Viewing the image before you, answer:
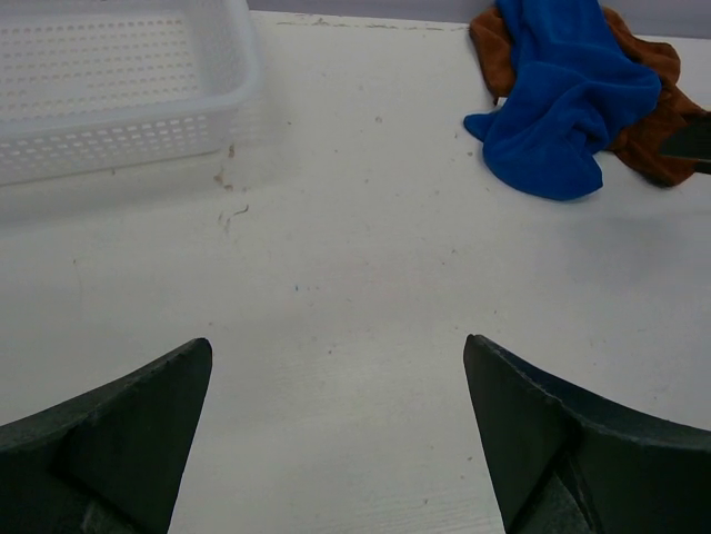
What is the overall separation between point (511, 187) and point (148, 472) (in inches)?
17.71

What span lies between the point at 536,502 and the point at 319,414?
0.271 metres

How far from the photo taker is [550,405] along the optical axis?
8.6 cm

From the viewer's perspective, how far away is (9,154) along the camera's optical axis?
1.025ft

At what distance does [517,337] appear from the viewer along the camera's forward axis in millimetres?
405

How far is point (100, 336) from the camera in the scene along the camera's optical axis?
1.103 feet

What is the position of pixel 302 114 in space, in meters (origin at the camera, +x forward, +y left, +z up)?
(0.456, 0.063, 0.165)

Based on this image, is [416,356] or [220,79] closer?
[416,356]

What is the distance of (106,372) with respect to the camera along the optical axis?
32.7cm

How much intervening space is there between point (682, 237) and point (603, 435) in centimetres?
54.2

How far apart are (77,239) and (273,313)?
0.176 metres

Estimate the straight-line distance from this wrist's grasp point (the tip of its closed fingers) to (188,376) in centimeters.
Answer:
4.9

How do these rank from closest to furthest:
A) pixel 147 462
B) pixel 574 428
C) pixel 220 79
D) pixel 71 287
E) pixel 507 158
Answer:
pixel 574 428
pixel 147 462
pixel 71 287
pixel 220 79
pixel 507 158

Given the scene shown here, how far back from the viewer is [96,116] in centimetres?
29.1

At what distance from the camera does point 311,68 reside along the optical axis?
0.482 m

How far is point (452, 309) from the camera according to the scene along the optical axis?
15.87 inches

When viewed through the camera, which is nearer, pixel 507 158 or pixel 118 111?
pixel 118 111

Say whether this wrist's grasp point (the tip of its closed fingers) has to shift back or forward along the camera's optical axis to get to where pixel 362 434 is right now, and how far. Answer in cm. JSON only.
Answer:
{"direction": "forward", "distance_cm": 19.8}

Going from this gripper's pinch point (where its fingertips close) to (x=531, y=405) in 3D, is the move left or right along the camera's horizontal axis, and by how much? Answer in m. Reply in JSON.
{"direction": "right", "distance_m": 0.045}

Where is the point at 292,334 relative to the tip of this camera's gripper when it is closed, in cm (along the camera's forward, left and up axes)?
(21.8, 5.1, -2.9)

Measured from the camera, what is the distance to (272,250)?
39.1 cm

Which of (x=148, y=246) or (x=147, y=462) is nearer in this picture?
(x=147, y=462)

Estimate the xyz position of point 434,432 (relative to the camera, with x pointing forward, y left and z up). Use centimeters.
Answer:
(35.8, -6.0, -13.4)

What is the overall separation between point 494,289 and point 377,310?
121mm

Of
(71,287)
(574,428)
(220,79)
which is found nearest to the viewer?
(574,428)

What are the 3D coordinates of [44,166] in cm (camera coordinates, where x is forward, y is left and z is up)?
(34.5, 25.6, 8.4)
